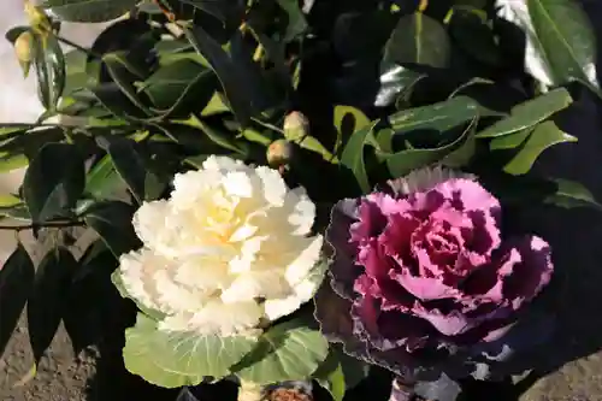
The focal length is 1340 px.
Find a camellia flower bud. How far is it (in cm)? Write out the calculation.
Position in the image: (24, 49)
Endpoints: (24, 31), (24, 74)
Apparent size = 74 - 31 = 43 px
True size ≈ 2.9 cm
Distance from the camera = focal length × true size / apparent size = 1340 × 2.9 / 43 = 90.4 cm
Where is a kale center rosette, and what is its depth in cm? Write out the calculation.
Position in the image: (425, 271)
Endpoints: (317, 300), (546, 242)
Apparent size = √((546 - 317)² + (300 - 242)²) = 236 px
True size ≈ 14.4 cm
Distance from the camera = focal length × true size / apparent size = 1340 × 14.4 / 236 = 81.8 cm
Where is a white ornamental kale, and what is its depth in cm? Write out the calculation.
Position in the image: (223, 251)
Endpoints: (124, 284), (314, 217)
Apparent size = √((314 - 124)² + (284 - 217)²) = 201 px
True size ≈ 12.5 cm
Distance from the camera = focal length × true size / apparent size = 1340 × 12.5 / 201 = 83.3 cm
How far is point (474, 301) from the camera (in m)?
0.80
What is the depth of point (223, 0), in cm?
98.3
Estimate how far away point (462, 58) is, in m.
1.06
